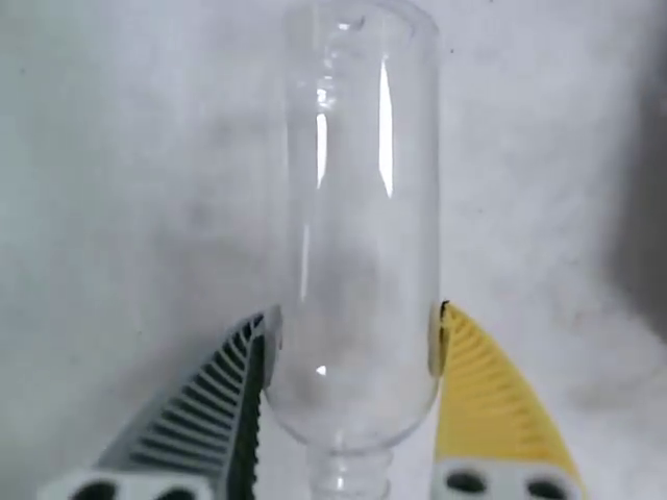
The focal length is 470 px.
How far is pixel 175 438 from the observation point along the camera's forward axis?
85mm

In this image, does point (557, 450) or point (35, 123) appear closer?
point (557, 450)

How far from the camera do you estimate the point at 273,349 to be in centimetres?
11.9

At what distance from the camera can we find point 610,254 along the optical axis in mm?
146

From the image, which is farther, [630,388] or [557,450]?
[630,388]

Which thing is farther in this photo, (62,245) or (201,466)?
(62,245)

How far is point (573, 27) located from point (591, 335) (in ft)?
0.331

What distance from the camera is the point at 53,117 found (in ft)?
0.478

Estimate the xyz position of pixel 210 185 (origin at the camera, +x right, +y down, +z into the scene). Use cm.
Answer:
(-3.8, -2.0, 14.4)

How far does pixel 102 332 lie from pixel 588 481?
14.8cm

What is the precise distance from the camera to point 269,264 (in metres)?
0.141

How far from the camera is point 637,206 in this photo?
149 mm

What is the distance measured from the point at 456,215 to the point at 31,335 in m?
0.131

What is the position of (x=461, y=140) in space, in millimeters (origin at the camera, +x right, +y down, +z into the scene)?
(40, -35, 150)

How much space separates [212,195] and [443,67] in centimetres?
8.5

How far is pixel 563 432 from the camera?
13.9 centimetres

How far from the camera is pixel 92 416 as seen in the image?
134 mm

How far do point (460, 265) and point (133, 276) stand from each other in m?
0.098

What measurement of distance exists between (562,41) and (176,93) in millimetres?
127

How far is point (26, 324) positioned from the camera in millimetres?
136

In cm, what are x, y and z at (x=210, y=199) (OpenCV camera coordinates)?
(-3.8, -1.6, 14.4)
